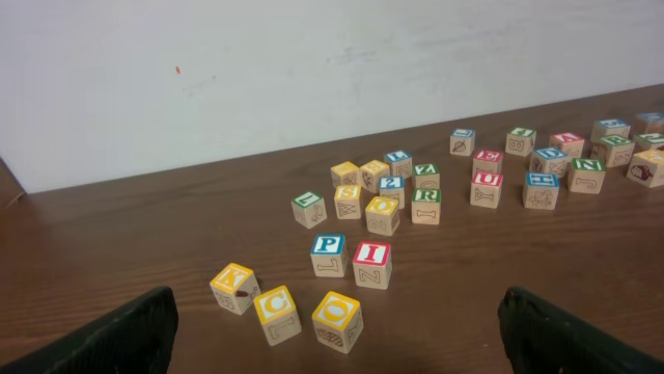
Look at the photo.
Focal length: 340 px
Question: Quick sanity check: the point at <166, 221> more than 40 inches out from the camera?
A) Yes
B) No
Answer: B) No

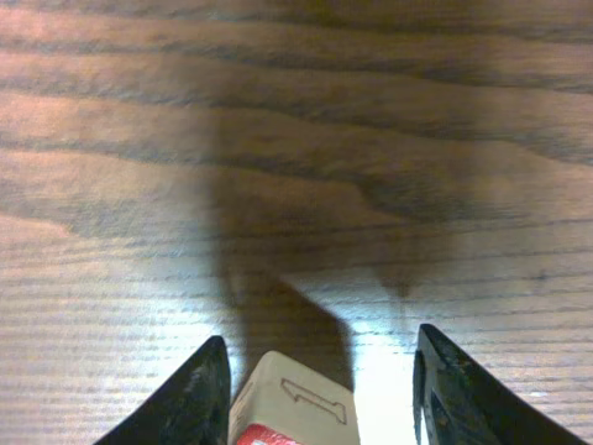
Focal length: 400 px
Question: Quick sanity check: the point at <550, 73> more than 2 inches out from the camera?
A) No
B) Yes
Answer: B) Yes

